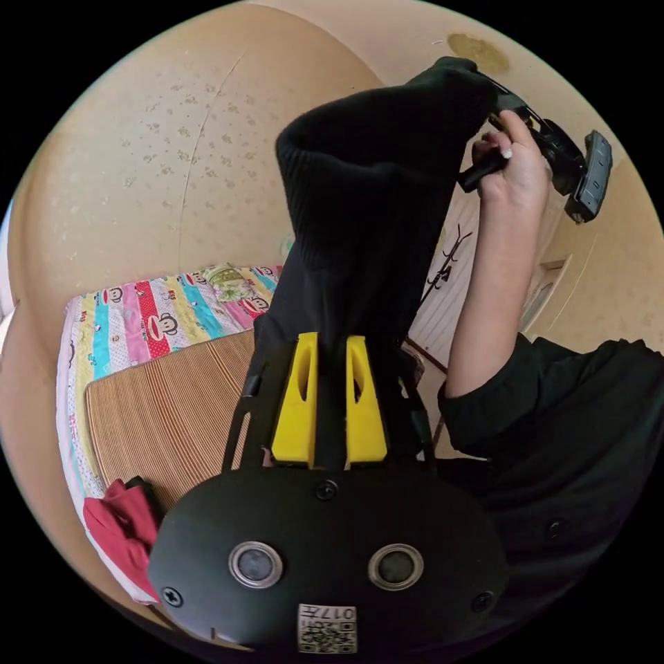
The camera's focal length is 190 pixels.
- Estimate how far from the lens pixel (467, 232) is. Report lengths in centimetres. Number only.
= 186.1
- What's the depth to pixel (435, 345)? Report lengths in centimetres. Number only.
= 262.1
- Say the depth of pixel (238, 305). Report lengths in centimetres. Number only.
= 115.1
